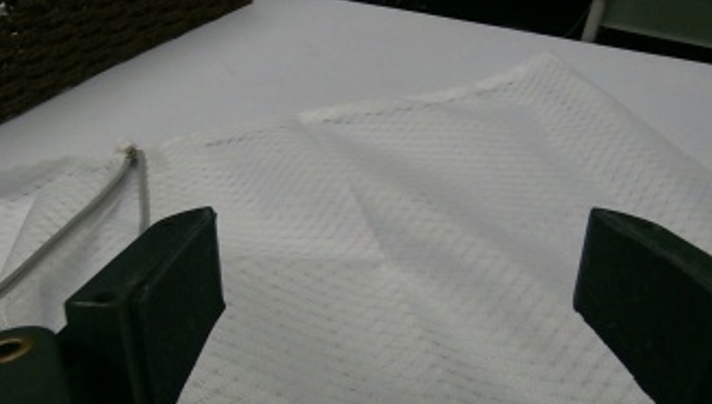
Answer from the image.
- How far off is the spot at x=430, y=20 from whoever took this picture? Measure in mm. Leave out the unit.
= 451
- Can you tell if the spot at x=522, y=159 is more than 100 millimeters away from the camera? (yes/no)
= yes
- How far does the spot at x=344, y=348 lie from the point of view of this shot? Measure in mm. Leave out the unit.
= 188
